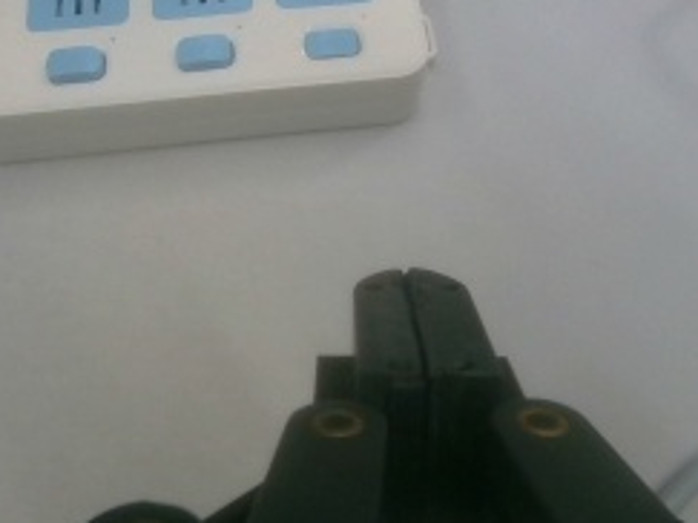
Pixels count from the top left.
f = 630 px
Estimate the distance between the camera and point (417,41). A rough figure will do. Say it as you would aloud.
Answer:
twenty-one centimetres
Which one is deeper in the image, point (509,504) or point (234,10)?
Answer:
point (234,10)
Let me know the depth of point (205,173). A rough figure will do. Say it as you would aloud.
Answer:
twenty-two centimetres
Is point (426,159) more distant from the camera than 10 centimetres? True or false?
Answer:
true
distance from camera to point (99,300)? A rough figure will do. Say it as you would aloud.
Answer:
twenty-one centimetres
